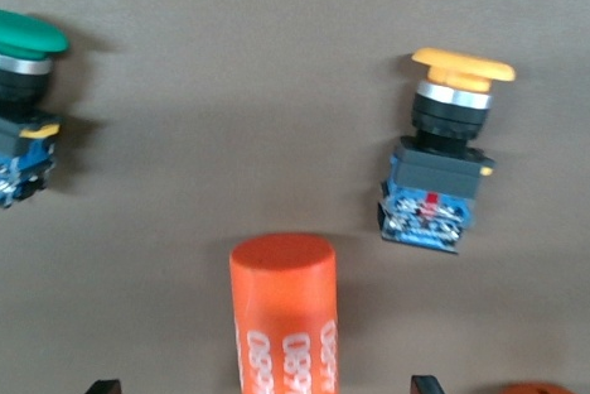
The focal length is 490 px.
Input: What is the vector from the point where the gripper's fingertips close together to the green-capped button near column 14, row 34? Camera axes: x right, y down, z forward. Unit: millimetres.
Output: (-103, -129, 28)
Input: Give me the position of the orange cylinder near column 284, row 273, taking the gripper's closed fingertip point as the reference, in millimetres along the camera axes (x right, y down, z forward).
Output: (4, -34, 33)
